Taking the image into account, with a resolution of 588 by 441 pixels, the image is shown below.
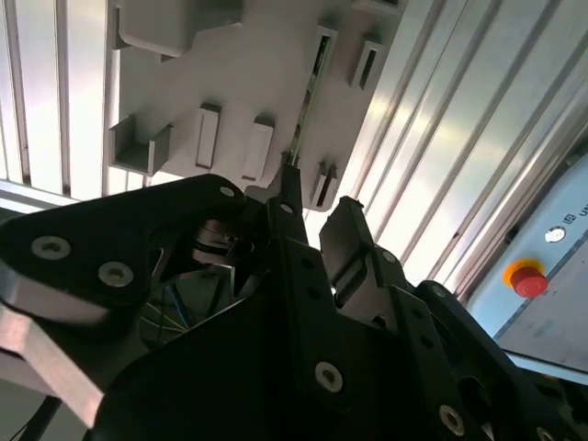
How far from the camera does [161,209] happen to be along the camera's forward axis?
92 millimetres

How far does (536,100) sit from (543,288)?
0.562ft

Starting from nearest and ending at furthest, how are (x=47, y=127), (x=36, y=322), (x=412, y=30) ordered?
1. (x=36, y=322)
2. (x=412, y=30)
3. (x=47, y=127)

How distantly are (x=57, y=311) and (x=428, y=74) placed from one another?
12.09 inches

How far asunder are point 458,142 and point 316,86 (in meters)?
0.14

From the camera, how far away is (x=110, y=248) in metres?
0.07

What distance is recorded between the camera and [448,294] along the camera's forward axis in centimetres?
12.3

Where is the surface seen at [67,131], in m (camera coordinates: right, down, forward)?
(-0.210, -0.080, 0.336)

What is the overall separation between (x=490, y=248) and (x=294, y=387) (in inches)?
15.12

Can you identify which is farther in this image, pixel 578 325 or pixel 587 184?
pixel 578 325

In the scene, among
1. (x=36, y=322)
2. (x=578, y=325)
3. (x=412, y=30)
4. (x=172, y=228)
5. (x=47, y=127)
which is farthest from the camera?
(x=578, y=325)

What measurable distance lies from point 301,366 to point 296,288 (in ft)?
0.07

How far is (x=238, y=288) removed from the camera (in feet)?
0.36

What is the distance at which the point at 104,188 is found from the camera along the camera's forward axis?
0.38m

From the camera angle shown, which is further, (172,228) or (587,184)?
(587,184)

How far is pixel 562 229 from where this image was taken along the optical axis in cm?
32.4

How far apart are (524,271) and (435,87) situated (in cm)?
19.2

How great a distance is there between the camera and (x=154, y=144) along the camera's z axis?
291 mm

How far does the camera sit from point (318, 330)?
74 mm

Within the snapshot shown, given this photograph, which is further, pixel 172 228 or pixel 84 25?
pixel 84 25

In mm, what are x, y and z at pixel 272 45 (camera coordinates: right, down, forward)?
(-16, -134, 281)

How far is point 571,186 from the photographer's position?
305mm

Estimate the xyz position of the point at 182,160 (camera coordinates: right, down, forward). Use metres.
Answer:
(-0.102, -0.053, 0.335)
